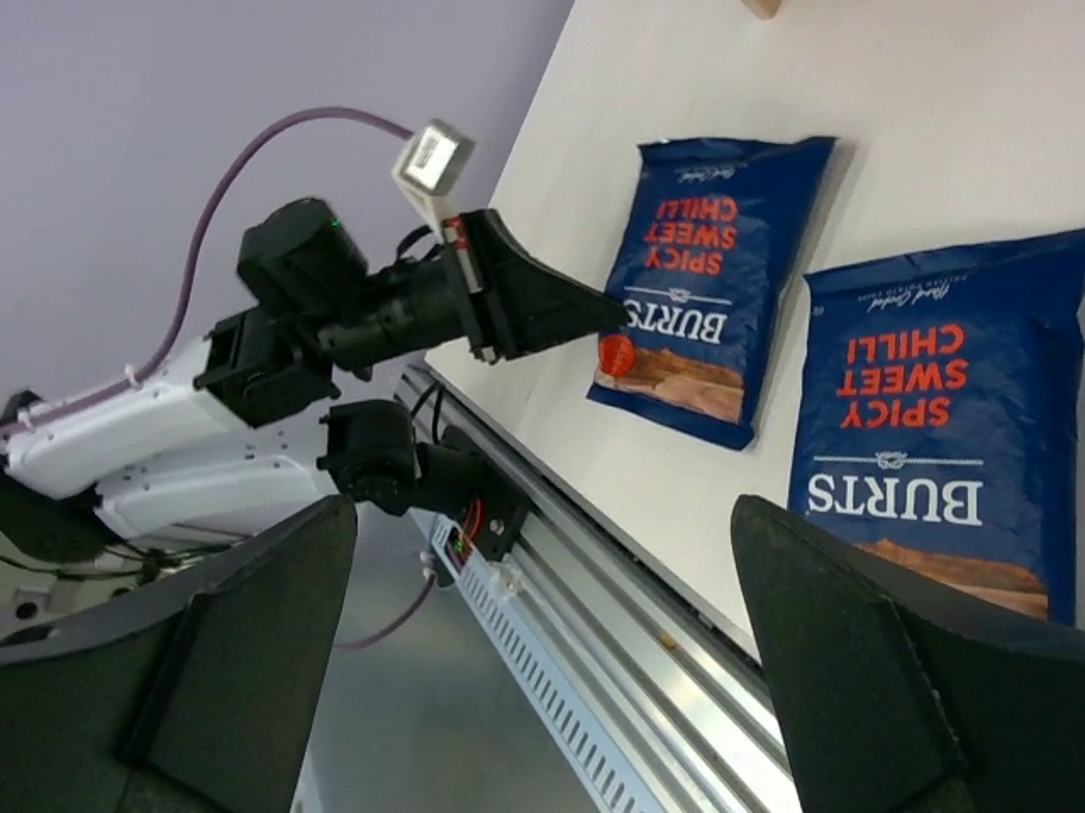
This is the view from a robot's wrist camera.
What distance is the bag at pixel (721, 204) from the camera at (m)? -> 0.429 metres
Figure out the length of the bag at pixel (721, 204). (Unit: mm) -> 194 millimetres
